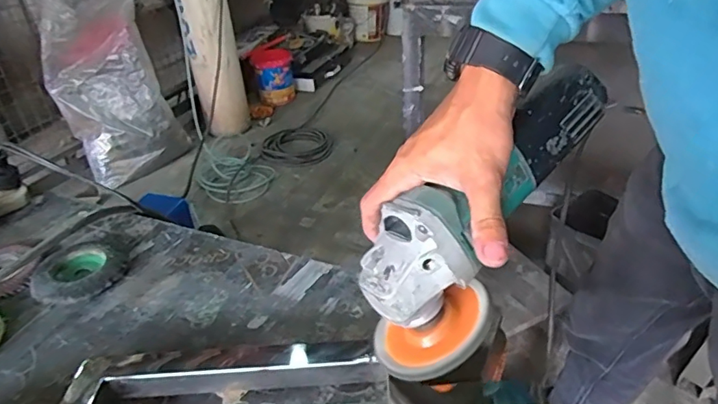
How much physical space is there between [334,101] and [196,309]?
2.471m

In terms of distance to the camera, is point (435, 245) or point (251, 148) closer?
point (435, 245)

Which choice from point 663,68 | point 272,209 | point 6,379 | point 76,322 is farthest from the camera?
point 272,209

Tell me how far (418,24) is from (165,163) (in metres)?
1.448

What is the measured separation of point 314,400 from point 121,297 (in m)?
0.242

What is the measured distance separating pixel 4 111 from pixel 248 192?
3.394 ft

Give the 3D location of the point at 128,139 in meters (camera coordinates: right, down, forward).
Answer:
(-0.972, -0.263, 2.198)

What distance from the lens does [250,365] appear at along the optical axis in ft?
1.374

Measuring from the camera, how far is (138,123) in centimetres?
220.6

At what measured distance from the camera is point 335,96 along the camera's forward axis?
9.595 feet

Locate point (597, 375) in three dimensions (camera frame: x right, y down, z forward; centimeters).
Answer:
(35.5, 25.8, 76.7)

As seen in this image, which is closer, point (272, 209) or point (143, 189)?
point (272, 209)

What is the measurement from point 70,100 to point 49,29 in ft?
1.027

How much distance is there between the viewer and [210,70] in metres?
2.359

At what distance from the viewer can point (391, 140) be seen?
2460 millimetres

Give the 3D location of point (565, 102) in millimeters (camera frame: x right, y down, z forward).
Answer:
(162, -79, 406)

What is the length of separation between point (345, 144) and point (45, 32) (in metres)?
1.238

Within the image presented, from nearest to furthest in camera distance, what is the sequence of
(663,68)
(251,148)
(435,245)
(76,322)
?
(663,68) → (435,245) → (76,322) → (251,148)

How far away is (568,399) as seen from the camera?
0.876 meters

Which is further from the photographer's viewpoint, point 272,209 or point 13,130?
point 13,130

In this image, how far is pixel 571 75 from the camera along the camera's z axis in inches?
16.16

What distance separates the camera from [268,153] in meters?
2.368

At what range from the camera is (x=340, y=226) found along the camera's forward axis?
5.939ft
